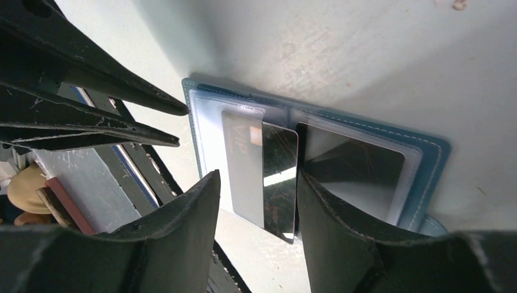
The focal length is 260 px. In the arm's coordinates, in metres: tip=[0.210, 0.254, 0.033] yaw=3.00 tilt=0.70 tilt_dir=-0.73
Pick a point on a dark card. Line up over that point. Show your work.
Dark card: at (280, 183)
Where the gripper would land: (268, 167)
Gap right in the image ≈ 0.009 m
Gap up in the image ≈ -0.009 m
Image right, in the arm's axes = (cos(yaw), sin(yaw)) = (cos(3.00), sin(3.00)) = (-0.990, 0.141)
Image up, in the arm's axes = (-sin(yaw), cos(yaw)) = (-0.141, -0.990)
Move = gap right × image right + gap up × image up = 0.009 × (-0.990, 0.141) + (-0.009) × (-0.141, -0.990) = (-0.008, 0.010) m
Goal = tip + move = (0.210, 0.254) + (-0.008, 0.010) = (0.202, 0.264) m
Length of the move = √((-0.008)² + 0.010²) = 0.013 m
Lined up before the move (within 0.02 m)? 0.013 < 0.02, so yes
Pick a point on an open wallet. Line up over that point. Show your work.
Open wallet: at (427, 152)
Where the gripper would land: (268, 167)
Gap right in the image ≈ 0.074 m
Gap up in the image ≈ 0.032 m
Image right, in the arm's axes = (cos(yaw), sin(yaw)) = (cos(3.00), sin(3.00)) = (-0.990, 0.141)
Image up, in the arm's axes = (-sin(yaw), cos(yaw)) = (-0.141, -0.990)
Move = gap right × image right + gap up × image up = 0.074 × (-0.990, 0.141) + 0.032 × (-0.141, -0.990) = (-0.078, -0.021) m
Goal = tip + move = (0.210, 0.254) + (-0.078, -0.021) = (0.132, 0.233) m
Length of the move = √((-0.078)² + (-0.021)²) = 0.081 m
Lined up before the move (within 0.02 m)? 0.081 ≥ 0.02, so no
